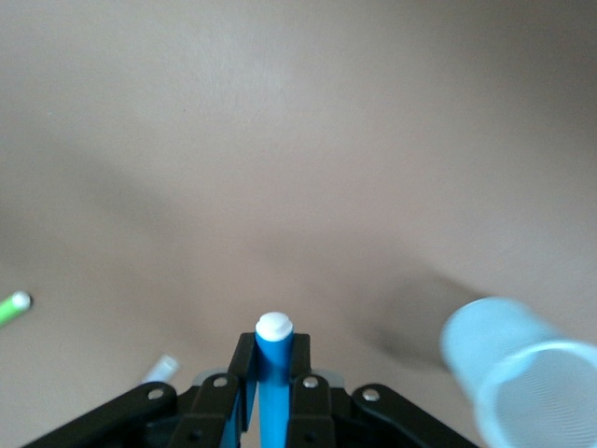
What distance separates the surface at x=268, y=47 from the camera in millimetres? Number only. 299
Which is the more distant of the slim mid-blue felt-tip marker and the surface at x=43, y=182? surface at x=43, y=182
Is the gap between the camera and the surface at x=282, y=266 smaller than 500mm? (yes/no) Yes
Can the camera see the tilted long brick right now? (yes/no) No
